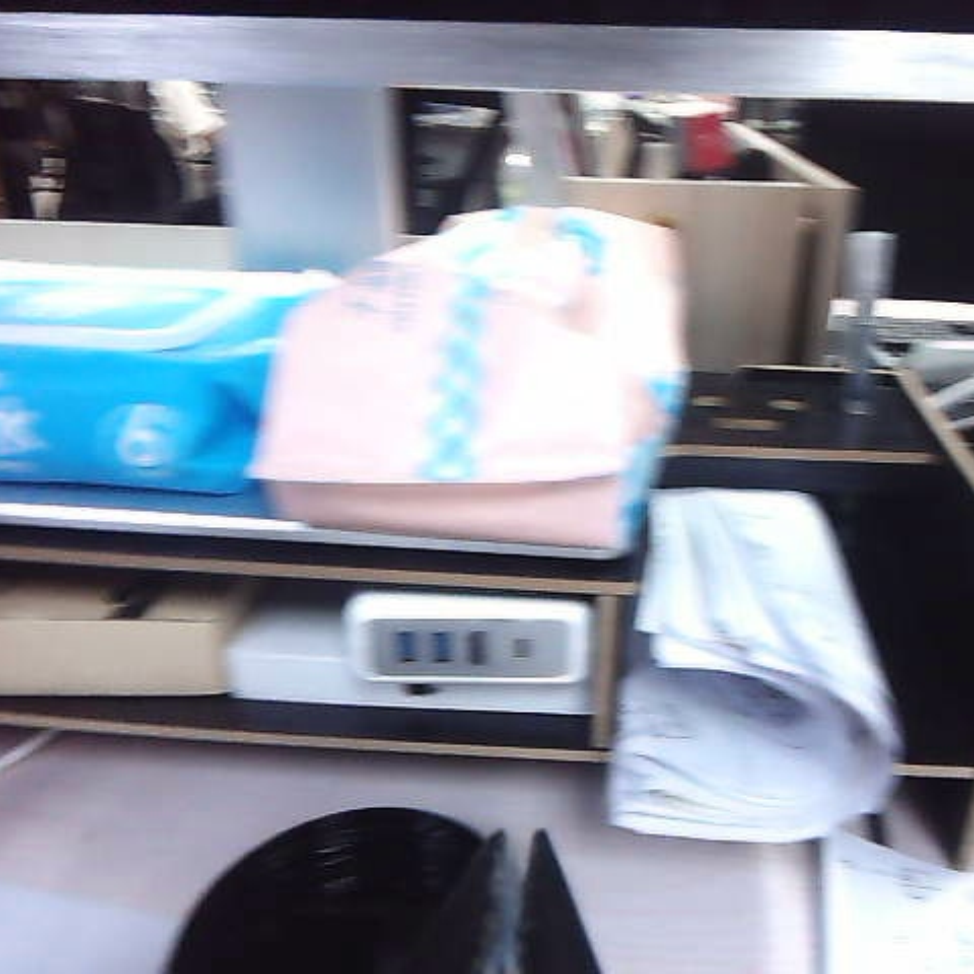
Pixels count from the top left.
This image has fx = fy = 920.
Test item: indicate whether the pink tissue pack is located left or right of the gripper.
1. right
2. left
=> 2
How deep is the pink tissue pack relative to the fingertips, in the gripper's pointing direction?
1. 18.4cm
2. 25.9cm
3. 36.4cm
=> 1
